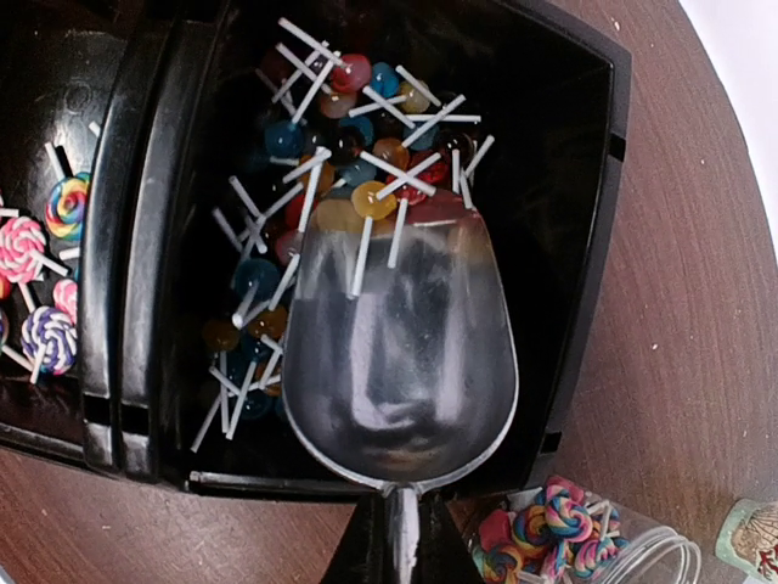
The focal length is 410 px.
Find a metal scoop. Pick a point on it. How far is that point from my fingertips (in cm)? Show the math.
Where the fingertips would meet: pixel (402, 509), depth ≈ 9.2 cm
Metal scoop: pixel (401, 353), depth ≈ 11.5 cm
Ahead = object depth − fingertip depth = 11.5 − 9.2 = 2.3 cm
Right of the fingertips ≈ 0.0 cm
Down from the fingertips ≈ -3.6 cm
Straight-line distance = √(ahead² + right² + down²) = √(2.3² + 0.0² + (-3.6)²) = 4.3 cm
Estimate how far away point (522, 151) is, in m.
0.140
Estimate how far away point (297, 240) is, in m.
0.139
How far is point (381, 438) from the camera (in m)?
0.100
